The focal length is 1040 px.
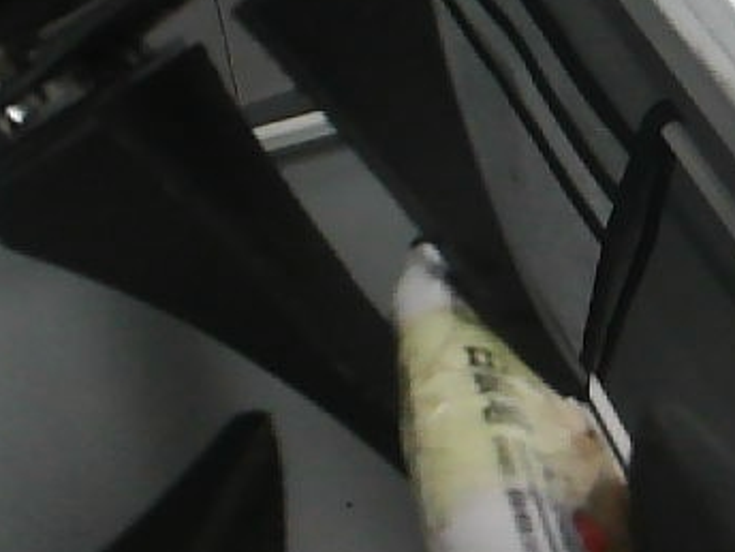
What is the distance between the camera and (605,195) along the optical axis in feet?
1.77

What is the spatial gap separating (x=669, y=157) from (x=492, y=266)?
1.204 feet

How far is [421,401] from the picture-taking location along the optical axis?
12.5 centimetres

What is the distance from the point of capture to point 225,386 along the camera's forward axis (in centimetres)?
126.2

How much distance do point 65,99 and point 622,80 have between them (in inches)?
15.90

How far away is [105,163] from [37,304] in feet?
4.19

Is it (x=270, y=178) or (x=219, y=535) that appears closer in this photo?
(x=219, y=535)

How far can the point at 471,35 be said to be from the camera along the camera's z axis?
2.155 ft

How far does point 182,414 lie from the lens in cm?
124.7

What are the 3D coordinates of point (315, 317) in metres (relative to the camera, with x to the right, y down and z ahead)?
(-0.006, 0.005, 0.130)

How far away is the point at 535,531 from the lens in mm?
101

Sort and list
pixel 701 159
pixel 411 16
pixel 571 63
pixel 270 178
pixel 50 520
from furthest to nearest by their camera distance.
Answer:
pixel 50 520
pixel 571 63
pixel 701 159
pixel 270 178
pixel 411 16

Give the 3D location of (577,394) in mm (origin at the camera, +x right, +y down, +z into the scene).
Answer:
(27, 16, 136)

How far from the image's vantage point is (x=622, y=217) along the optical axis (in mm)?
528

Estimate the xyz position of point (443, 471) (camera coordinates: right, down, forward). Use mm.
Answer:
(8, 21, 113)

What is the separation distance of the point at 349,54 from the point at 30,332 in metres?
1.27

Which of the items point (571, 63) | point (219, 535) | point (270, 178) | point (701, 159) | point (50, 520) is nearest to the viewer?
point (219, 535)

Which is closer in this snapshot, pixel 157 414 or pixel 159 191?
pixel 159 191

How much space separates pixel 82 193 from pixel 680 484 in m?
0.07

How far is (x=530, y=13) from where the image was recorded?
0.56 m

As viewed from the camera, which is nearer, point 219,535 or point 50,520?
point 219,535

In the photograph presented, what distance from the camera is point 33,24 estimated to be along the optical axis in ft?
0.38

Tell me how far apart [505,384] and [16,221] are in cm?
5.7
